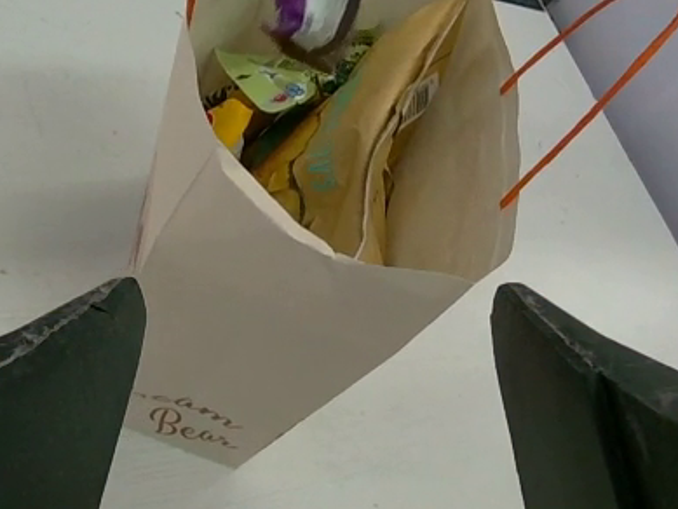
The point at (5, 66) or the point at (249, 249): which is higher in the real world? The point at (249, 249).
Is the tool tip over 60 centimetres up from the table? No.
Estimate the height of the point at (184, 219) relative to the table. Approximately 22.9 centimetres.
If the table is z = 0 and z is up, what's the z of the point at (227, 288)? Approximately 20.5 centimetres.
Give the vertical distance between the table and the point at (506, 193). Approximately 26.5 centimetres.
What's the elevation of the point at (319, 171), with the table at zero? Approximately 22.5 centimetres.
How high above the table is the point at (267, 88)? Approximately 20.3 centimetres.
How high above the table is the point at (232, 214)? Approximately 25.0 centimetres.
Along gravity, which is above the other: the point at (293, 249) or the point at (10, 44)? The point at (293, 249).
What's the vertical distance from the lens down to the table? Approximately 44.1 centimetres.
